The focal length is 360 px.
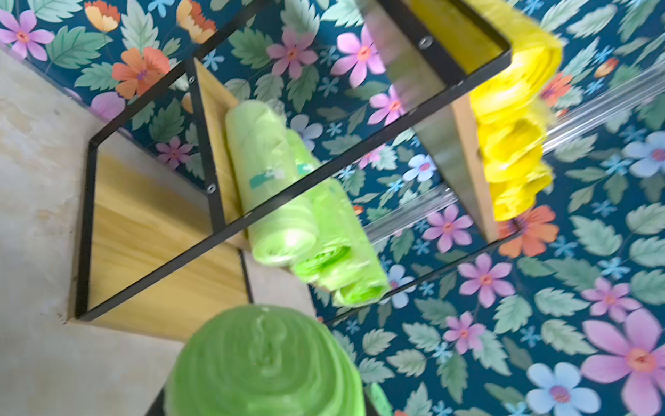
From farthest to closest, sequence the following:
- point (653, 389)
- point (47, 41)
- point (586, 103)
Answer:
point (586, 103) → point (653, 389) → point (47, 41)

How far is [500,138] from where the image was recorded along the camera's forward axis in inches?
11.47

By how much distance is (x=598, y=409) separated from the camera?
66.3 centimetres

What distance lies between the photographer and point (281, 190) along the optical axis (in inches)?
9.43

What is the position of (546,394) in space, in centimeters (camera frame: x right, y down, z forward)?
(34.6, 28.7, 69.2)

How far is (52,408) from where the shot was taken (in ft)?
0.794

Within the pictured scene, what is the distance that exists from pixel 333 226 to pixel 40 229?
0.882ft

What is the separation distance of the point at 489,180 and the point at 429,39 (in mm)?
147

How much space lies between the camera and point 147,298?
36.1cm

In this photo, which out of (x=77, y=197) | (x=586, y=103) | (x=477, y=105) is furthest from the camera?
(x=586, y=103)

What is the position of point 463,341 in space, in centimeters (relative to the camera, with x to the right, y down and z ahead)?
(24.1, 23.8, 76.4)

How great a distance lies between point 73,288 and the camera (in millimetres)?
295

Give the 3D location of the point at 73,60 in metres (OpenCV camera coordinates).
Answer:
(-0.330, -0.176, 0.394)

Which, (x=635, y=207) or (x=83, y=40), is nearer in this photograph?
(x=83, y=40)

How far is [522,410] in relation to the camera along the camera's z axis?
2.276ft

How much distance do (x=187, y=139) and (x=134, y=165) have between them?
11.6cm

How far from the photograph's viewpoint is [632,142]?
790mm

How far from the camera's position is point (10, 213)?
0.267 metres

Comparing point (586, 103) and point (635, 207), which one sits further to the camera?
point (586, 103)

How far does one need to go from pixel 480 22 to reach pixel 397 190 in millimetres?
622

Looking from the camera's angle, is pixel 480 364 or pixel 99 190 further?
pixel 480 364

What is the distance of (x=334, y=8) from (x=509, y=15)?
30.0 centimetres

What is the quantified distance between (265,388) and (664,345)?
2.617ft
